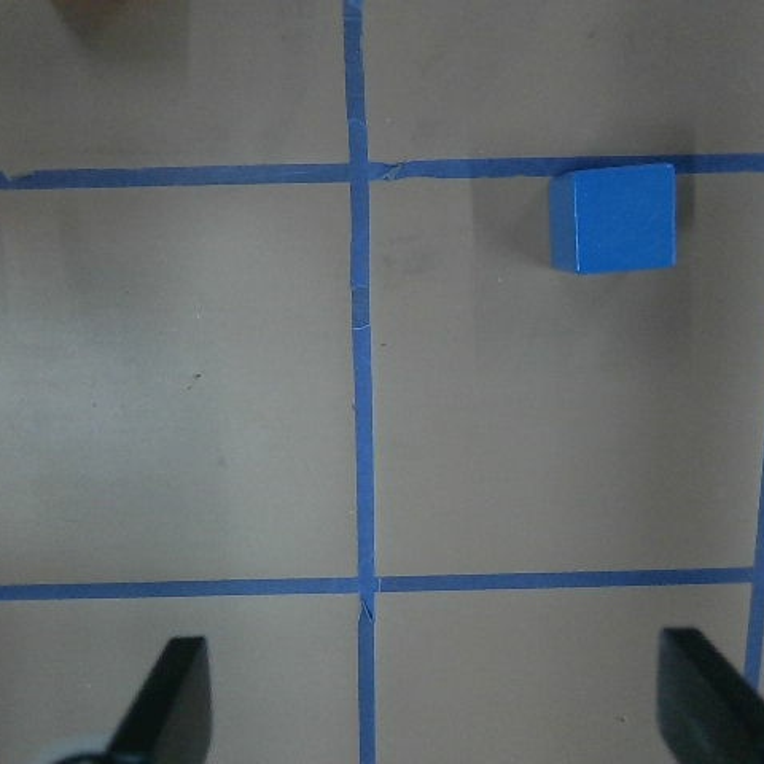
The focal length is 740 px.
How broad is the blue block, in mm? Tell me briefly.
The breadth of the blue block is about 61 mm.
